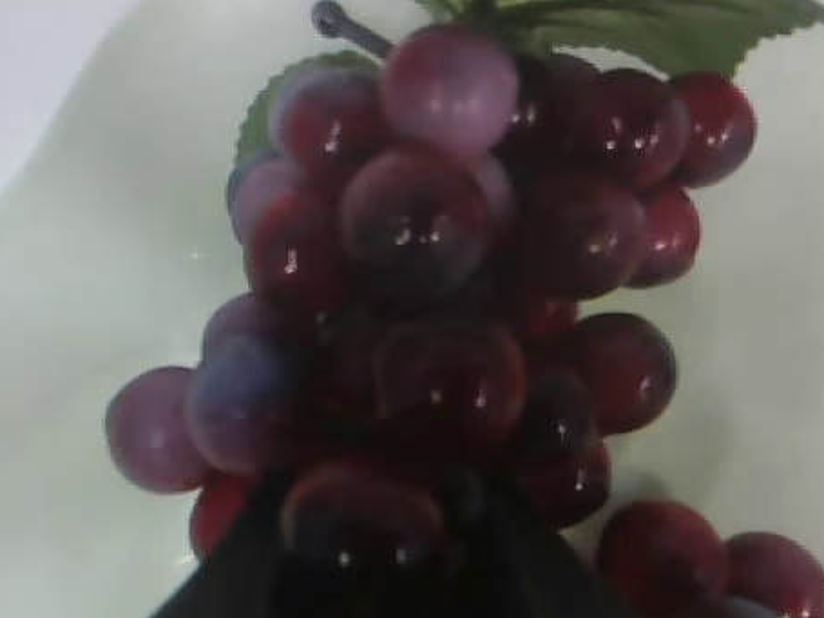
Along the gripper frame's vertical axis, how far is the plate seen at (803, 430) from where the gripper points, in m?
0.029 down
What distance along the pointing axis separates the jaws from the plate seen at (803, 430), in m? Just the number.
0.083
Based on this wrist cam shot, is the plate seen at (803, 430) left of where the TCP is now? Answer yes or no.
no
